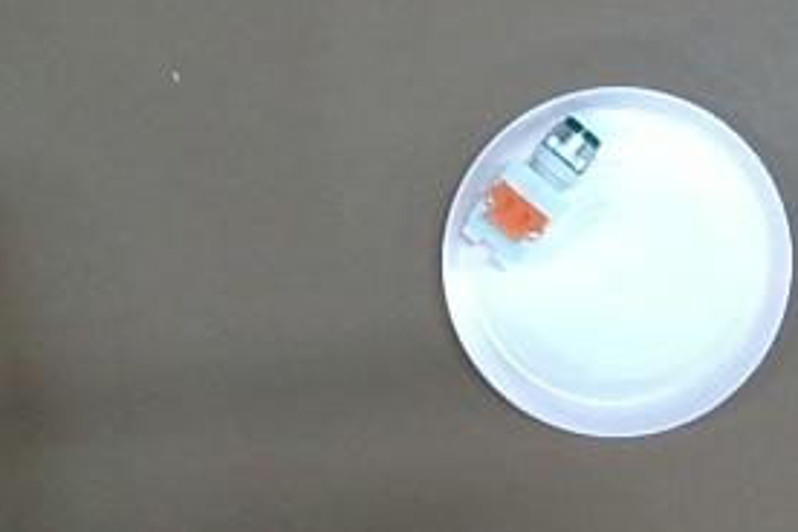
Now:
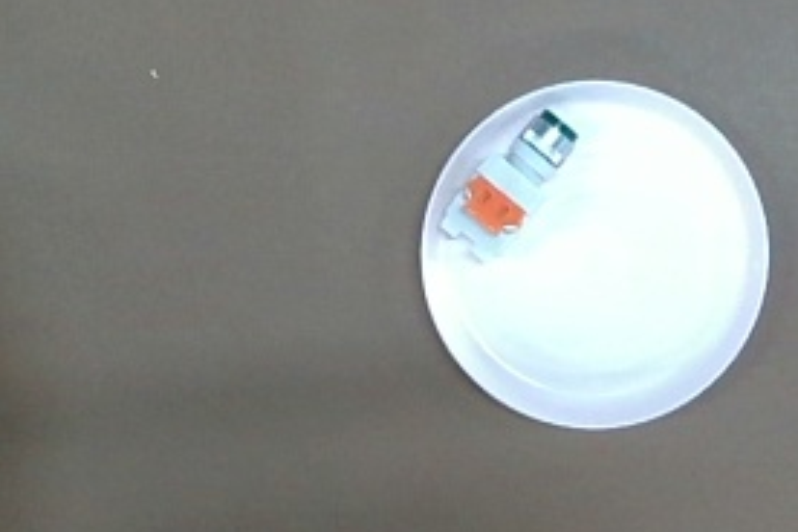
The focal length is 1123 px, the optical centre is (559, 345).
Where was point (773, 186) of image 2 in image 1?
[796, 194]
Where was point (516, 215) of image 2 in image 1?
[538, 222]
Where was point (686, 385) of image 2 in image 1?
[708, 394]
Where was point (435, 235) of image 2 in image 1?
[456, 241]
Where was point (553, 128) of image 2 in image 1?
[577, 135]
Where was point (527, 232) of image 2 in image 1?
[549, 239]
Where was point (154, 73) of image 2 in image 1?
[176, 75]
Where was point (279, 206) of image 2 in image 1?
[299, 210]
